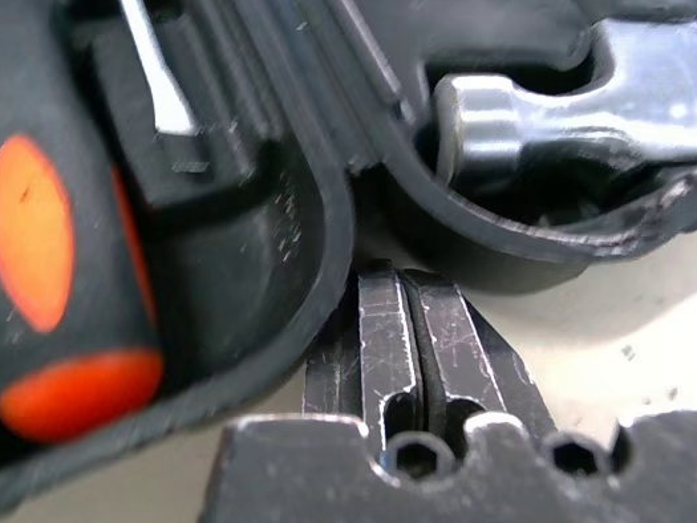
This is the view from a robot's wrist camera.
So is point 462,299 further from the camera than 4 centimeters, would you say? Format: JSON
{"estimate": true}
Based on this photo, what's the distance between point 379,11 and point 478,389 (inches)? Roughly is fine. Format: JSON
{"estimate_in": 3}
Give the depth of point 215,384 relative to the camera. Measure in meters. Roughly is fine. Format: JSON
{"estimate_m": 0.08}
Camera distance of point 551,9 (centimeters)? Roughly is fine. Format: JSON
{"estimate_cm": 12}
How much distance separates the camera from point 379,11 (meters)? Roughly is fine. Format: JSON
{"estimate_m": 0.12}
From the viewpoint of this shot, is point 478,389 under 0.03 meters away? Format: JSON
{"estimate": false}
